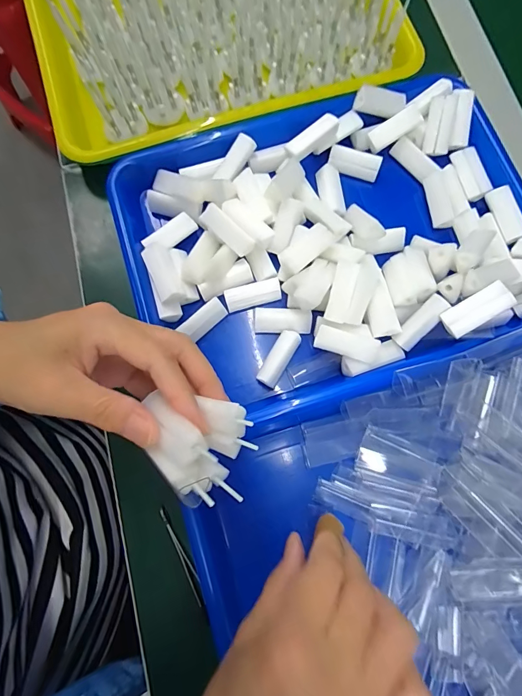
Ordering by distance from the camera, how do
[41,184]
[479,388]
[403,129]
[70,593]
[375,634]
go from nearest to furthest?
1. [375,634]
2. [479,388]
3. [70,593]
4. [403,129]
5. [41,184]

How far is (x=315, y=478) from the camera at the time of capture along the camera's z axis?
28.8 centimetres

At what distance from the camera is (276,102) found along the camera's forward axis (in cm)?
32.7

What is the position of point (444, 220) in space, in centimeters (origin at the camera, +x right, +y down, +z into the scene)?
(15.6, -10.9, 32.2)

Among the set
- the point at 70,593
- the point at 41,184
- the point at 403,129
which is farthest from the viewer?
the point at 41,184

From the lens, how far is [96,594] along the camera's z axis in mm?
333

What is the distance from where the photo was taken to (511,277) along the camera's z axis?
0.942ft

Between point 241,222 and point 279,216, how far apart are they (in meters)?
0.037

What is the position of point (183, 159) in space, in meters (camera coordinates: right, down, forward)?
(-0.067, -0.162, 0.327)

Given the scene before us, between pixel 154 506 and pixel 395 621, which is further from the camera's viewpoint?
pixel 154 506

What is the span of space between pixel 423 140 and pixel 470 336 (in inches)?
7.17

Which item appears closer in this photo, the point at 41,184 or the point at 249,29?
the point at 249,29

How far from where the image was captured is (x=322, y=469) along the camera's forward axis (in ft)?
0.946

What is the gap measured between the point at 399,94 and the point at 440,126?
46 millimetres

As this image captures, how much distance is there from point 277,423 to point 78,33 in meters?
0.389

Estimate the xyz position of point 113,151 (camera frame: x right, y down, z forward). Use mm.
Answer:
(-125, -166, 321)

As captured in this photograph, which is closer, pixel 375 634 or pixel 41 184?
pixel 375 634

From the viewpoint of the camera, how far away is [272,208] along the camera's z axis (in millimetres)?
312

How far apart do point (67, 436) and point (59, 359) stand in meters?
0.193

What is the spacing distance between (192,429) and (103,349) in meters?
0.068

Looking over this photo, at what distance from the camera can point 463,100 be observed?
32.4 cm

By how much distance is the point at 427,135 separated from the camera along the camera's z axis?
0.336 m

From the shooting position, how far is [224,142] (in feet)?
1.071
